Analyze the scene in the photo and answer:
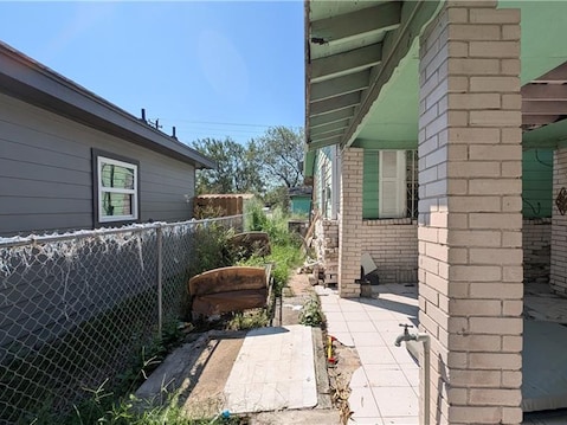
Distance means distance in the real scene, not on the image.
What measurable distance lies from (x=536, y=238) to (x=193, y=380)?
7013mm

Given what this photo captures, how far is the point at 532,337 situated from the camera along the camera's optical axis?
10.4ft

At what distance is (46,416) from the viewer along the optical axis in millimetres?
2231

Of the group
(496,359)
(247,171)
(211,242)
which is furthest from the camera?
(247,171)

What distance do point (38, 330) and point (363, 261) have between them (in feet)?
16.1

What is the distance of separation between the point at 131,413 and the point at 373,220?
4.99m

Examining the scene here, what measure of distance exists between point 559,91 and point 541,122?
137cm

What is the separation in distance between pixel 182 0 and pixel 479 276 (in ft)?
13.6

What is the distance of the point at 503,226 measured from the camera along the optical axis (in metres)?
1.45

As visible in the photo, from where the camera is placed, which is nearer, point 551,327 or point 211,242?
point 551,327

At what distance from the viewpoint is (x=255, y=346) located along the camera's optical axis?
3380 mm

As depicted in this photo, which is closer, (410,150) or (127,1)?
(127,1)

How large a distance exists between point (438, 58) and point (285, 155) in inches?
1204

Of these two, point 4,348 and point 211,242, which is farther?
point 211,242

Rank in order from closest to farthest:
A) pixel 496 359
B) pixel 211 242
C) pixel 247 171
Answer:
1. pixel 496 359
2. pixel 211 242
3. pixel 247 171

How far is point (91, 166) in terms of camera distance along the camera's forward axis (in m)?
4.90

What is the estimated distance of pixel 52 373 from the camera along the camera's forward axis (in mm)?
3163

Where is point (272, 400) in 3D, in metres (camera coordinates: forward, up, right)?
(2.43, -1.42, -0.07)

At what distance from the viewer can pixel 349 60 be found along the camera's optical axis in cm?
258

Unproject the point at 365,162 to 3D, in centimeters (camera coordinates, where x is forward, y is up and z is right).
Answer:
(621, 98, 163)

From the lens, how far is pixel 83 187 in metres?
4.73

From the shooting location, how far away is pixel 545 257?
6.29 metres

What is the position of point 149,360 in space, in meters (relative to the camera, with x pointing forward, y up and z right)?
(3.01, -1.35, -1.21)
